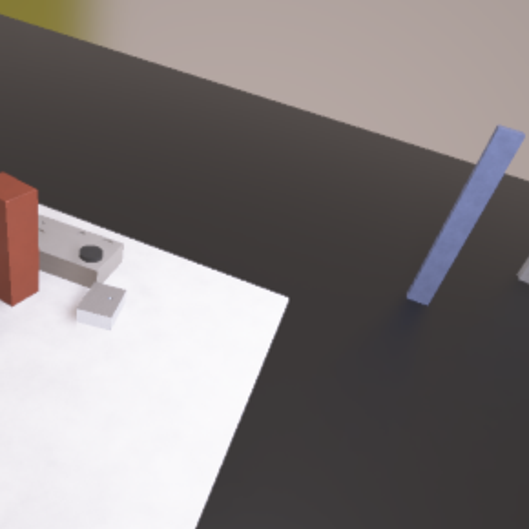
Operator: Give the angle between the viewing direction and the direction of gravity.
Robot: 57°
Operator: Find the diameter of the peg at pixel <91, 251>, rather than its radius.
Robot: 4.1 centimeters
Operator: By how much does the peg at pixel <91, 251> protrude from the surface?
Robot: 1.0 centimeters
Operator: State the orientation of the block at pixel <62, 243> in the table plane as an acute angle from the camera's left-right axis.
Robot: 13°
